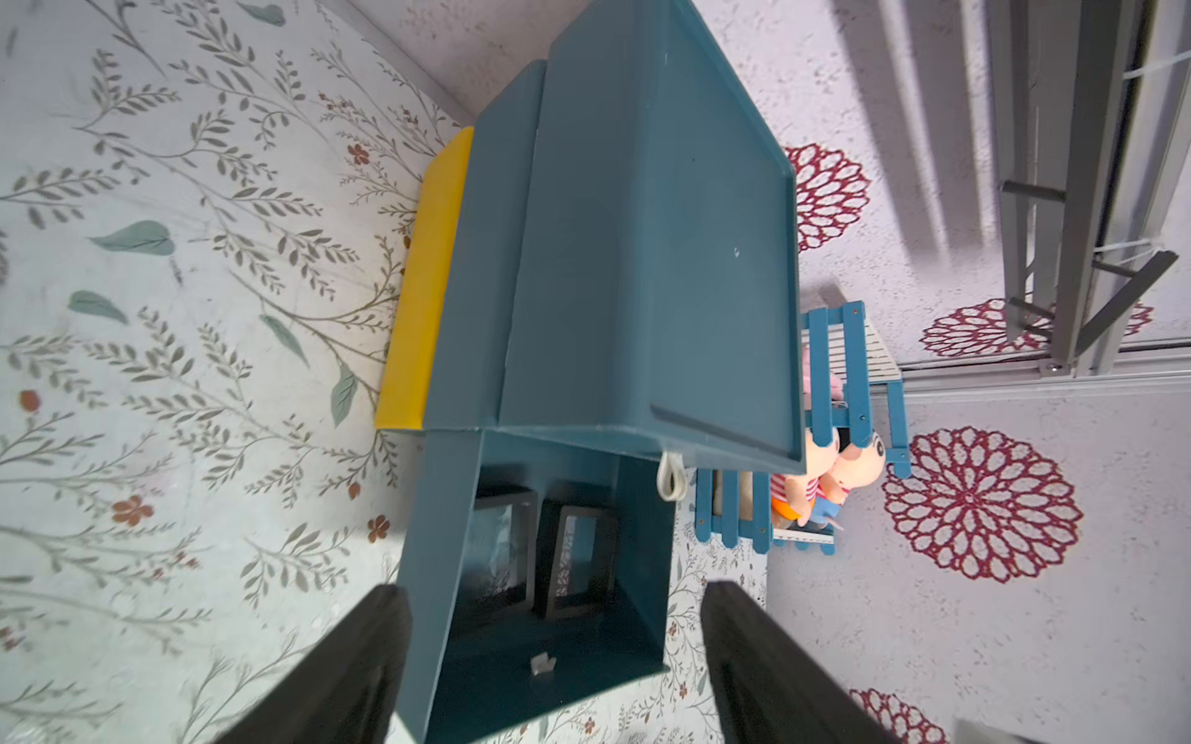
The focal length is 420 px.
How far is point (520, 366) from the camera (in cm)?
19.0
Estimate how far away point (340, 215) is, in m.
0.291
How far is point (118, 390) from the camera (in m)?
0.210
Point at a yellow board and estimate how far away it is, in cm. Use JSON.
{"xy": [432, 246], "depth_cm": 28.2}
